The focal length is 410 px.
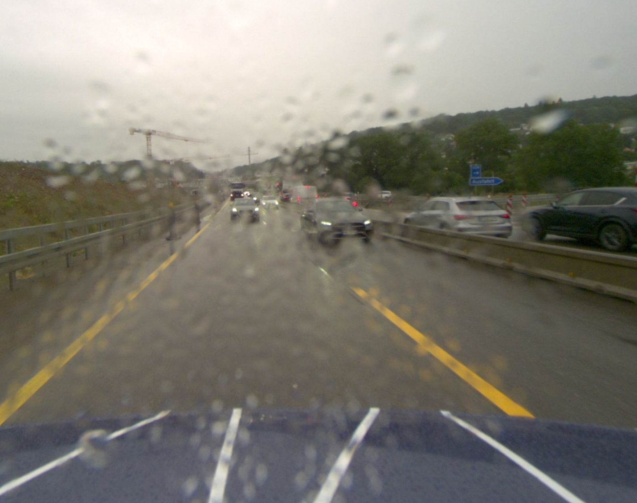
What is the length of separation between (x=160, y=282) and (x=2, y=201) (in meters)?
13.9

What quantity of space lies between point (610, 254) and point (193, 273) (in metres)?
10.5

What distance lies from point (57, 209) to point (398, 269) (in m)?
17.1

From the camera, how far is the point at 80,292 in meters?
7.11

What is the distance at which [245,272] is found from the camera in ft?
30.2

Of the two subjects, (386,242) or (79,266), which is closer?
(79,266)

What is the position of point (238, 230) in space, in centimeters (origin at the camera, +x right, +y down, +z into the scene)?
(-411, -102, 1970)

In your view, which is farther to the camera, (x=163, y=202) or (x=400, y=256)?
(x=163, y=202)

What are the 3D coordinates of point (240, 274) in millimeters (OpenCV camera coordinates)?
(-1778, 514, 8769)

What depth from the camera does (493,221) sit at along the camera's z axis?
11769 mm

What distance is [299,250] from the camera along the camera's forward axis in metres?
12.6

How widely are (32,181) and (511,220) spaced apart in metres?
25.4

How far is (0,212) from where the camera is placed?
561 inches

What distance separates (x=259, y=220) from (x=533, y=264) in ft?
65.3

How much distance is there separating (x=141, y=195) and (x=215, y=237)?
114 feet

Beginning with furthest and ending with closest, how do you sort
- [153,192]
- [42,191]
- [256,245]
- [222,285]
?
[153,192], [42,191], [256,245], [222,285]

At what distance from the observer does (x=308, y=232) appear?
51.7 ft

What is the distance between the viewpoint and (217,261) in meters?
10.5

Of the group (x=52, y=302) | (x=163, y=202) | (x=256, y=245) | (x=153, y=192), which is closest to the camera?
(x=52, y=302)

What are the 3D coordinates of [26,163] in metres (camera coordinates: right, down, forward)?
(-19.91, -5.85, 23.89)

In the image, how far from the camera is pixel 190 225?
23371 mm

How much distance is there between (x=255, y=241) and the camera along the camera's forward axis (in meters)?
15.3

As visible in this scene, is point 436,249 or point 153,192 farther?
point 153,192
